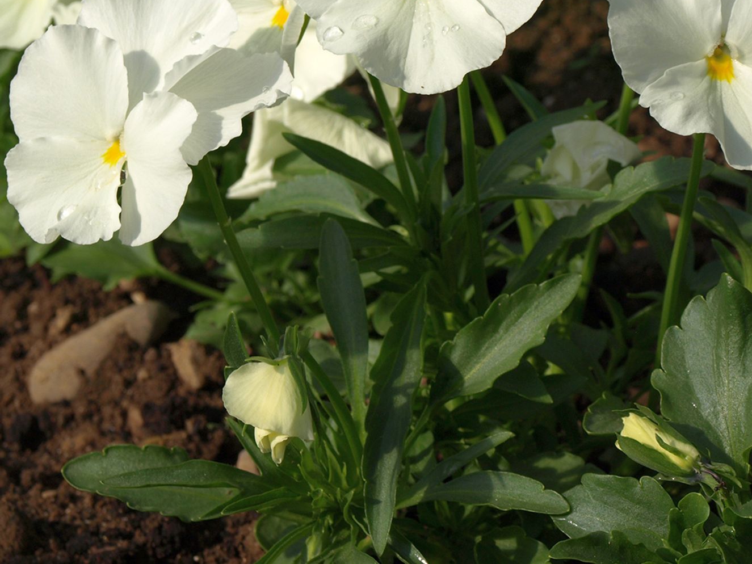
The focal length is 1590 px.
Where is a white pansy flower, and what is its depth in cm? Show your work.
Location: (129, 108)
Endpoints: (24, 228), (226, 0)
Size in the image = sqrt((226 - 24)^2 + (228 - 0)^2) = 305 px
Physical size ≈ 6.1 cm
Distance from the camera = focal length * physical size / size in the image = 1590 * 6.1 / 305 = 31.8 cm
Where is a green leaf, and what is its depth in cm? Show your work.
Location: (393, 411)
Endpoints: (377, 551), (420, 281)
Size in the image = sqrt((420 - 377)^2 + (551 - 281)^2) = 273 px
Physical size ≈ 6.2 cm
Distance from the camera = focal length * physical size / size in the image = 1590 * 6.2 / 273 = 36.1 cm
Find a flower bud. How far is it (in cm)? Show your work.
Location: (268, 405)
Endpoints: (242, 366), (306, 441)
Size in the image = sqrt((306 - 242)^2 + (441 - 366)^2) = 99 px
Physical size ≈ 2.0 cm
Distance from the camera = focal length * physical size / size in the image = 1590 * 2.0 / 99 = 32.1 cm
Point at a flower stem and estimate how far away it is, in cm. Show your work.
Location: (597, 230)
Endpoints: (577, 320), (628, 85)
Size in the image = sqrt((628 - 577)^2 + (320 - 85)^2) = 240 px
Physical size ≈ 6.3 cm
Distance from the camera = focal length * physical size / size in the image = 1590 * 6.3 / 240 = 41.7 cm
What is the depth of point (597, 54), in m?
0.584
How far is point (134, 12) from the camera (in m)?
0.328
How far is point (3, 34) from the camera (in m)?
0.472
